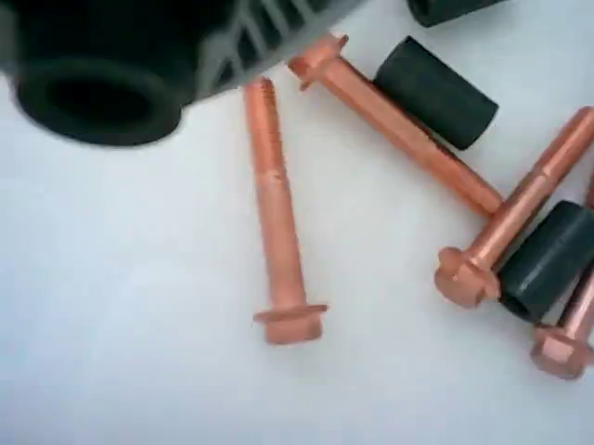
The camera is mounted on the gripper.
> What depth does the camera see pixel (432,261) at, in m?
Estimated at 0.264 meters.
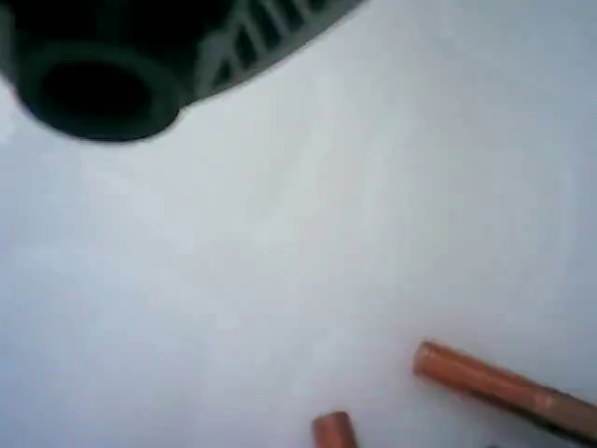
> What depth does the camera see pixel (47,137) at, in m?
Estimated at 0.214 meters.
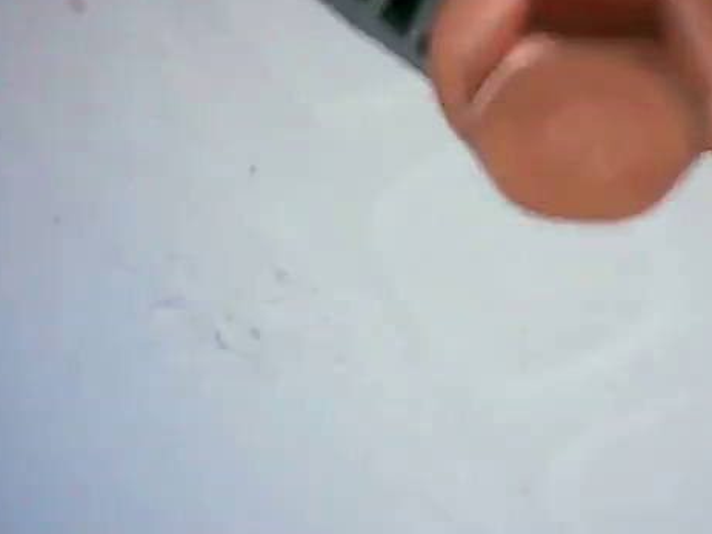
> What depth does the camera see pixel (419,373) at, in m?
Estimated at 0.259 meters.
